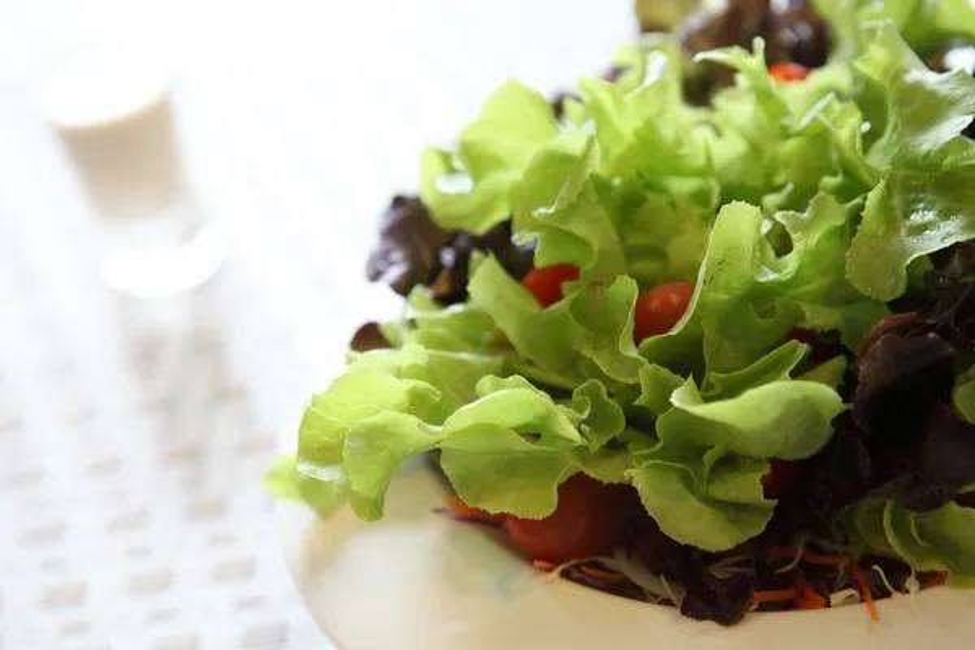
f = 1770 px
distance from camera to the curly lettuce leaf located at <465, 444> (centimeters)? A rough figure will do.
37 cm
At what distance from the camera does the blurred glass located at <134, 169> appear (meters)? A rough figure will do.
0.59 m
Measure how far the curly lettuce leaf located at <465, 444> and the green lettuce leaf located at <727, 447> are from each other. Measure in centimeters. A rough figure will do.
5 cm
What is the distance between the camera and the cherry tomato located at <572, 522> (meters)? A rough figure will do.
0.38 m
